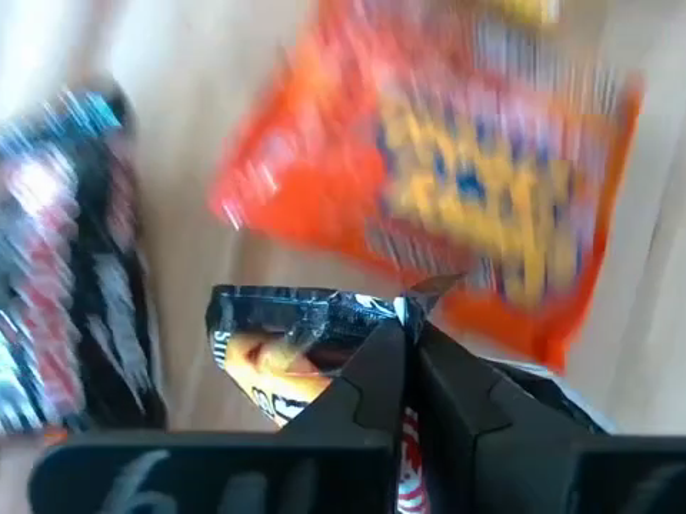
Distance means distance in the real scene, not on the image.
* **Distance (pixel column 290, row 50, pixel column 57, row 112):** 99 millimetres
* **camera proximity pixel column 102, row 317 vs pixel column 290, row 50:** Pixel column 102, row 317
* **viewer distance to pixel column 57, row 112:** 188 millimetres
* **pixel column 383, row 87 depth (from camera):** 168 millimetres
* **measured depth of pixel column 143, row 383:** 196 millimetres
* **camera depth of pixel column 23, row 112:** 224 millimetres
* **pixel column 626, row 106 distance from viewpoint:** 178 millimetres
* **pixel column 23, row 112 to pixel column 102, row 317 dist:** 115 millimetres
